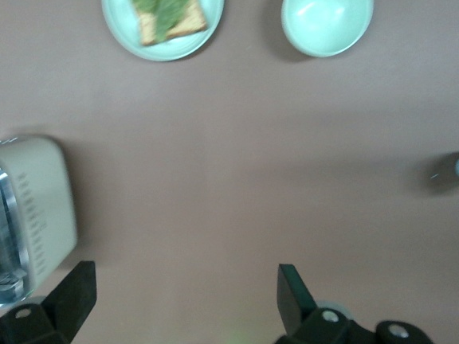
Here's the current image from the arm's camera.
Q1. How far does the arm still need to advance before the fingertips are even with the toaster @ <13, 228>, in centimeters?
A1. 27.7

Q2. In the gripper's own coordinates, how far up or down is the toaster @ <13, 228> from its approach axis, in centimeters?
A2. 5.6 down

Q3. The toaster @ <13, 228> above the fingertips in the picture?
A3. yes

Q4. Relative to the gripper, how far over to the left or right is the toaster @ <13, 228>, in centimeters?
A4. 27.0 left

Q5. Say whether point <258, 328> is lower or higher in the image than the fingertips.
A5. lower

